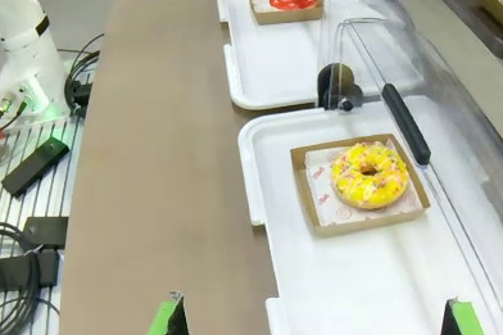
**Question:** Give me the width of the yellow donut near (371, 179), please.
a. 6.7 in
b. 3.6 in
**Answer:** b

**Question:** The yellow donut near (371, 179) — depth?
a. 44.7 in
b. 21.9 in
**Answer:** b

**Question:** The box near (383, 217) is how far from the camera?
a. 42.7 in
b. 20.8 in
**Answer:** b

